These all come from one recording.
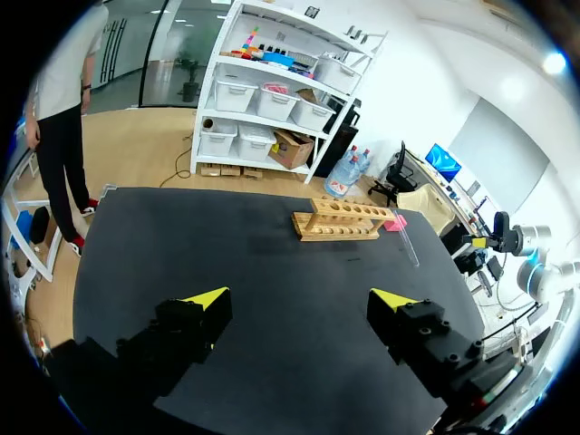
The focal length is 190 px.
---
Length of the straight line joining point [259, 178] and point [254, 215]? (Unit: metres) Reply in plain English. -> The distance separating point [259, 178] and point [254, 215] is roughly 1.45 meters.
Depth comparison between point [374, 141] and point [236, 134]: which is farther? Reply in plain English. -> Between point [374, 141] and point [236, 134], the more distant from the lens is point [374, 141].
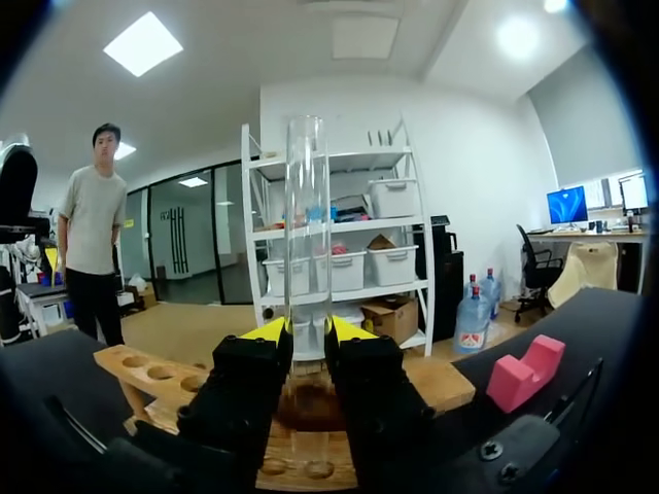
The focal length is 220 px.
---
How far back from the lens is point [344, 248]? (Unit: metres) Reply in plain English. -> From the lens, point [344, 248] is about 1.29 meters away.
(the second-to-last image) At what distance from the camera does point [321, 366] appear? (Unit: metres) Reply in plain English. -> The picture puts point [321, 366] at a depth of 0.22 meters.
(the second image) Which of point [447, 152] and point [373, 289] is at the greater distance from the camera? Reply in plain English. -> Between point [447, 152] and point [373, 289], the object deeper in the scene is point [447, 152].
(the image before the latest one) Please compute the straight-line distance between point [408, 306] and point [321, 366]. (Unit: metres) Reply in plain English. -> Point [408, 306] and point [321, 366] sit about 0.23 meters from each other.
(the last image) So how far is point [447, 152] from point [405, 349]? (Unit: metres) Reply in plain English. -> The 3D distance between point [447, 152] and point [405, 349] comes to 1.79 meters.
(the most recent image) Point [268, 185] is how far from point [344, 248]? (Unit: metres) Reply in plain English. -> Taking depth into account, point [344, 248] and point [268, 185] are 0.93 meters apart.
